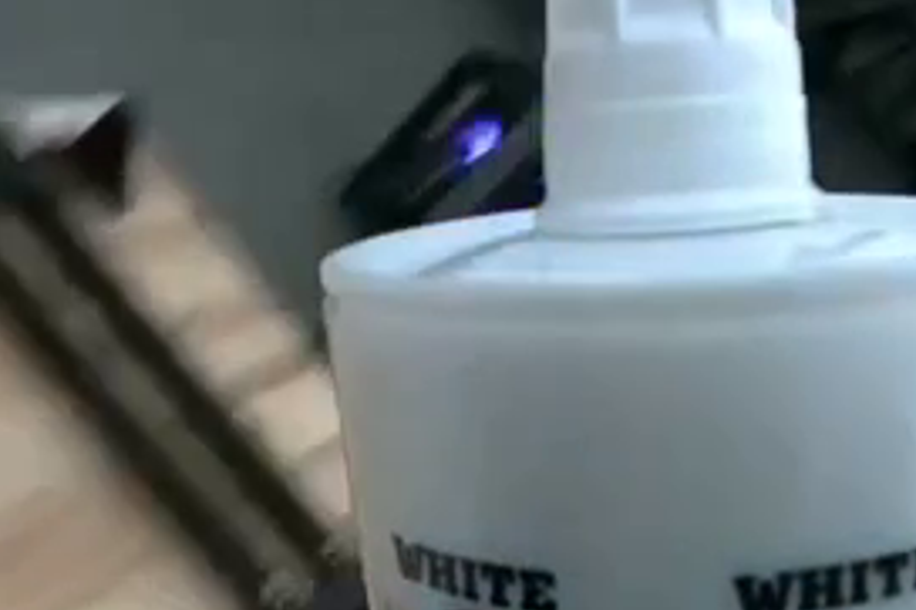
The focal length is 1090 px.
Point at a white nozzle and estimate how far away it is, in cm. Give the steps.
Location: (675, 96)
Edges: (550, 28), (793, 28)
Size in pixels = 793 − 550 = 243 px
Real size ≈ 1.6 cm
Distance from the camera = focal length × real size ÷ size in pixels = 1090 × 1.6 ÷ 243 = 7.2 cm
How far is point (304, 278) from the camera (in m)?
2.35
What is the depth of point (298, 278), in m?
2.33
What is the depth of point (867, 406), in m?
0.06
